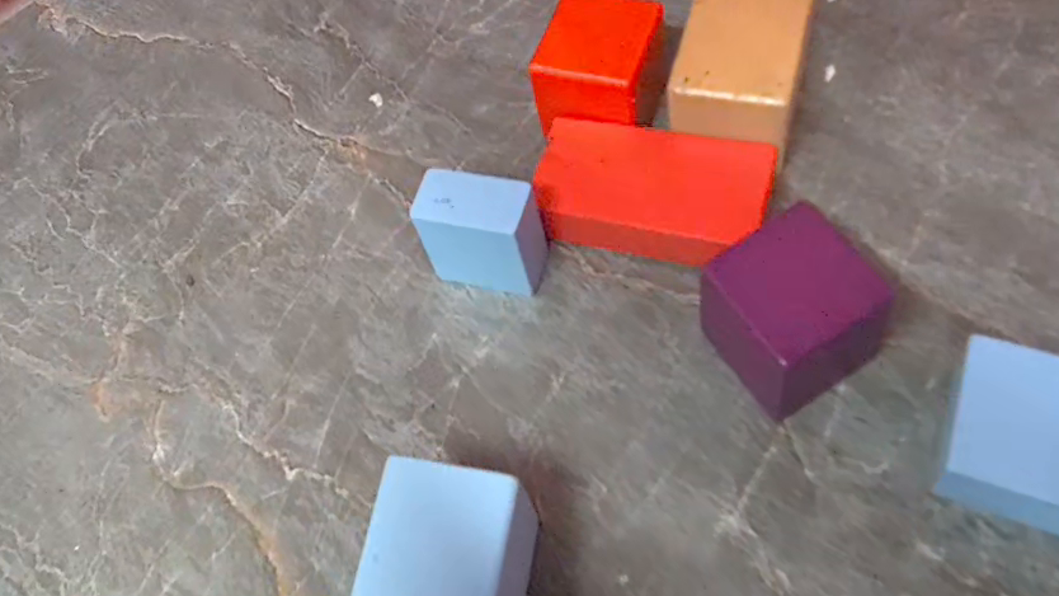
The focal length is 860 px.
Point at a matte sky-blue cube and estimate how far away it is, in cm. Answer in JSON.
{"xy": [478, 223], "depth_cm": 20.9}
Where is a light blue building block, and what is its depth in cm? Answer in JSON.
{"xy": [1036, 425], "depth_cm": 17.3}
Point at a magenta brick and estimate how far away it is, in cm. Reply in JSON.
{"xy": [800, 298], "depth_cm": 18.1}
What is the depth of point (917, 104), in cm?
23.2
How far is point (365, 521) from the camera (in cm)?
21.1
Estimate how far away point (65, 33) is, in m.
0.334
